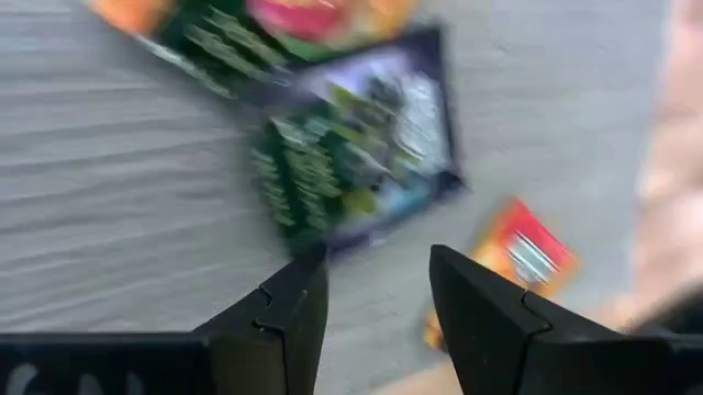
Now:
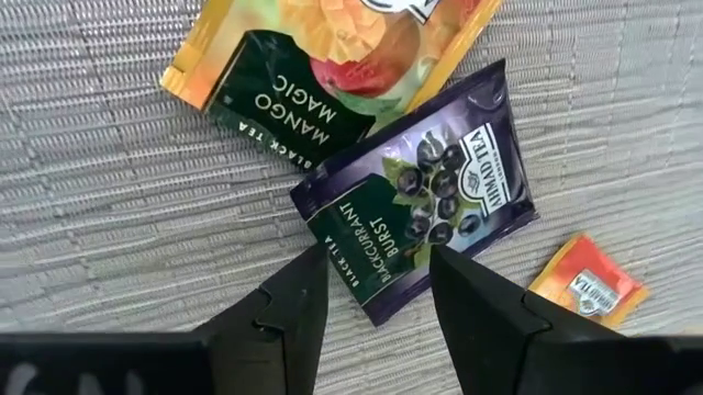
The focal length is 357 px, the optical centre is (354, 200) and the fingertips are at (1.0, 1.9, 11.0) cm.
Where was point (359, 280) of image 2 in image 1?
[297, 220]
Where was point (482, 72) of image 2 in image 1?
[421, 34]
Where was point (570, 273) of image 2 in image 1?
[508, 240]
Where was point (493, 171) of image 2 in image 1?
[433, 127]
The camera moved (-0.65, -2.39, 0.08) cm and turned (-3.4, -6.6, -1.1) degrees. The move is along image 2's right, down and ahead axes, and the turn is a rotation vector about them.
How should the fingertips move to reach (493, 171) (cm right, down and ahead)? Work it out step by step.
Same point in image 1: (433, 127)
Lens distortion: small
Corrected for the turn = (433, 127) rotated by (3.4, 6.6, 1.1) degrees = (481, 104)
Shift in y = 104 - 171 = -67 px
Pixels from centre = 104 - 200 = -96 px
Depth = (focal length * move down - pixels from centre * move ahead) / shift = (357 * (-2.39) - (-96) * 0.08) / (-67) = (-853.23 - (-7.68)) / (-67) = -845.55 / (-67) = 12.6 cm
Right of the camera = (x - centre x) * depth / focal length = (493 - 354) * 12.6 / 357 = 4.9 cm
Down from the camera = (y - centre y) * depth / focal length = (171 - 200) * 12.6 / 357 = -1.0 cm
Offset = (right, down, depth) - fingertips = (4.9, -1.0, 12.6) - (1.0, 1.9, 11.0) = (3.9, -2.9, 1.6) cm
Between the fingers? no
